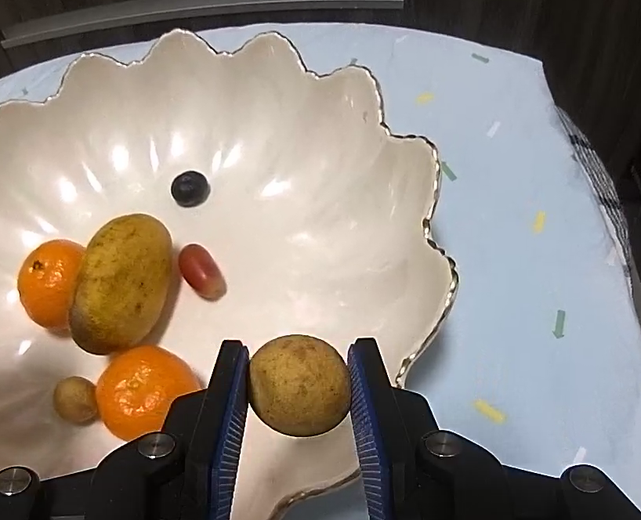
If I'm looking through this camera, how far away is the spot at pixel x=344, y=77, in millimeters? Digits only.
237
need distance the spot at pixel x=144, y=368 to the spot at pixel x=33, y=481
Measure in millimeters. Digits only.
126
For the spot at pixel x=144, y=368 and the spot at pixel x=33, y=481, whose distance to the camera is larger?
spot at pixel x=144, y=368
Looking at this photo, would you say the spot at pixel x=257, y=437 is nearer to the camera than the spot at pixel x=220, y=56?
yes
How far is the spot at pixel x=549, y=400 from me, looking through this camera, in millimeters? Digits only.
203
